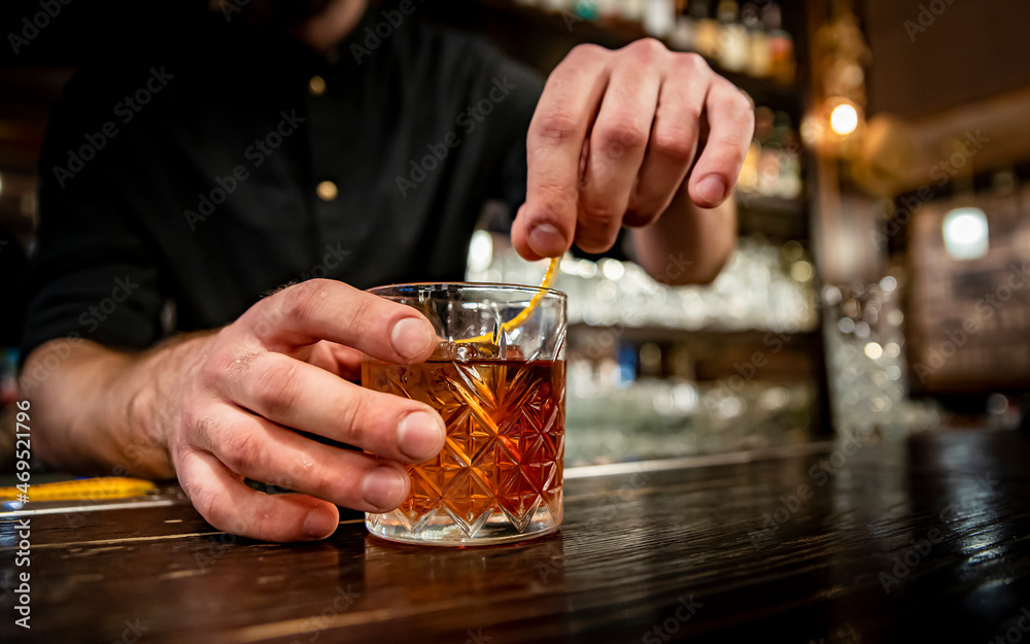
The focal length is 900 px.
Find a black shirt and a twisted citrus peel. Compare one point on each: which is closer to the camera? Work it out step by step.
Black shirt: at (261, 175), depth ≈ 73.3 cm
Twisted citrus peel: at (527, 309), depth ≈ 37.3 cm
Depths: 37.3 < 73.3
Answer: twisted citrus peel
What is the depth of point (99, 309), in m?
0.645
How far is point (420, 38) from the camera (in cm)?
80.4
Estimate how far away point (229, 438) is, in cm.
36.1
